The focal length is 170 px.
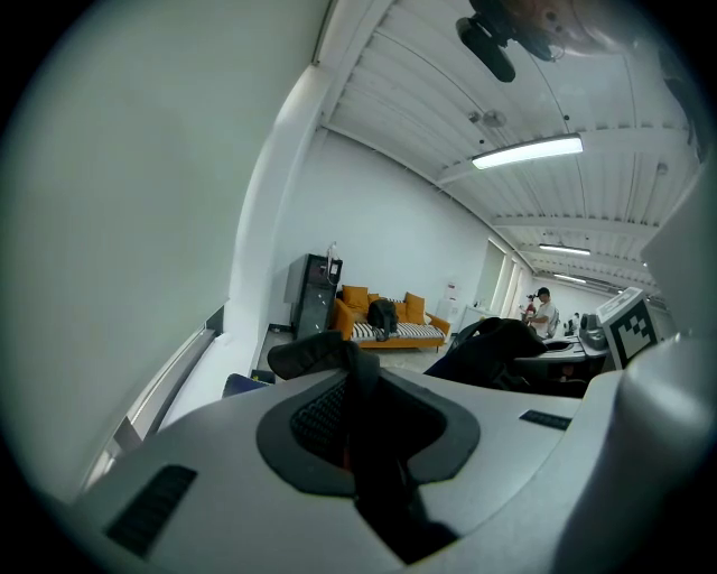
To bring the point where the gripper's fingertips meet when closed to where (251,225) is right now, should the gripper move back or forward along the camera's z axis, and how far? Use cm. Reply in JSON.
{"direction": "forward", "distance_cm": 75.9}

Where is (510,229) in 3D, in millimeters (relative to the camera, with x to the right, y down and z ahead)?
(3357, -1274, 2920)

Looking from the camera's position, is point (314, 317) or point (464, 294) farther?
point (464, 294)

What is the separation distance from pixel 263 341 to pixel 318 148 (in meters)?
2.275

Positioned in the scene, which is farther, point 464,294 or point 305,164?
point 464,294

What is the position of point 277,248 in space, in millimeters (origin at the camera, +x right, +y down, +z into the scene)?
(-755, -350, 1444)

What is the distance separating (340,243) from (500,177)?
247.6 centimetres

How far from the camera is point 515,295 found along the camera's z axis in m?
4.143

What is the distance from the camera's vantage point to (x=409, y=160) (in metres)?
1.996

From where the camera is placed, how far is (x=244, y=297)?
943 millimetres

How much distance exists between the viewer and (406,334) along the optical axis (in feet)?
6.554

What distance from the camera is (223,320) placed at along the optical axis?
0.918 meters

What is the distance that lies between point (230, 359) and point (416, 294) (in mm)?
2564

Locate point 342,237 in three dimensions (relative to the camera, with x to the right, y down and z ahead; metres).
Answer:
(-0.217, -0.621, 2.071)

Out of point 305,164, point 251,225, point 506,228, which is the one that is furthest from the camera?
point 506,228

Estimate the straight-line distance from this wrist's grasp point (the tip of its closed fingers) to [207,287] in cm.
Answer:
82.4

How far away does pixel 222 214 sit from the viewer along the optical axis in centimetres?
58.8

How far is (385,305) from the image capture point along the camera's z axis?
1.915 meters

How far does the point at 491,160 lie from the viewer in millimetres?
1227

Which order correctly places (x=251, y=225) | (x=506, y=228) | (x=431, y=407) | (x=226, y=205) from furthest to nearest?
(x=506, y=228)
(x=251, y=225)
(x=226, y=205)
(x=431, y=407)

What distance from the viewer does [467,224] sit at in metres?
2.841

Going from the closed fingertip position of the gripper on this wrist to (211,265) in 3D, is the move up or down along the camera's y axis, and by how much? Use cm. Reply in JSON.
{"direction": "up", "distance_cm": 14.5}

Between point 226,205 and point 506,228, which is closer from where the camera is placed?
point 226,205

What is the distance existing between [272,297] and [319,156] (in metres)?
1.811

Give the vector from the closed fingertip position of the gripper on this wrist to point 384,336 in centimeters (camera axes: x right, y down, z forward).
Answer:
(27.1, 50.4, 169.5)

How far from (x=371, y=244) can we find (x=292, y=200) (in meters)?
1.132

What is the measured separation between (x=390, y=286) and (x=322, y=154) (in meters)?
2.007
